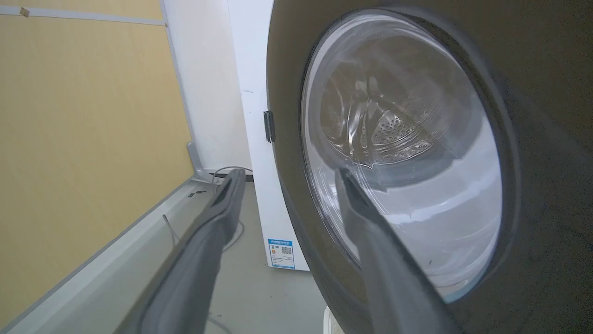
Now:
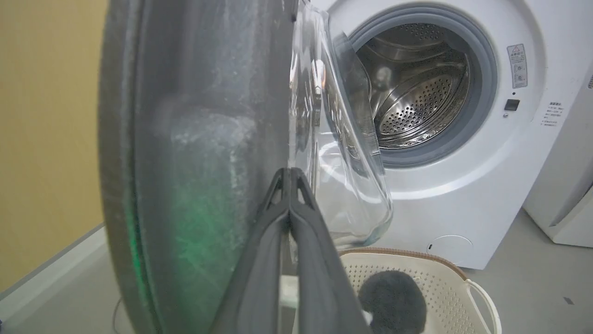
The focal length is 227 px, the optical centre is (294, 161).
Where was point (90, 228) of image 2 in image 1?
[63, 276]
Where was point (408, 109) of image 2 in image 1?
[397, 118]
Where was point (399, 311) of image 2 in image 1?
out of view
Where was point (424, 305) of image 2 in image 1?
out of view
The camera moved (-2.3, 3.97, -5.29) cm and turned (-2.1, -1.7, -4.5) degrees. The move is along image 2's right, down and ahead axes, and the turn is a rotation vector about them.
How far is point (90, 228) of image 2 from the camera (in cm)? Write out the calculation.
Same point in image 1: (63, 276)
Lens distortion: too large to triangulate
Estimated depth ≈ 70.3 cm
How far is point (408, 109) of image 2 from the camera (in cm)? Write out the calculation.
Same point in image 1: (397, 118)
Lens distortion: small
Corrected for the turn = (397, 118) rotated by (2.1, 1.7, 4.5) degrees = (409, 117)
Parallax in y = 117 - 109 = 8 px, too small to triangulate
Estimated depth ≈ 80.5 cm
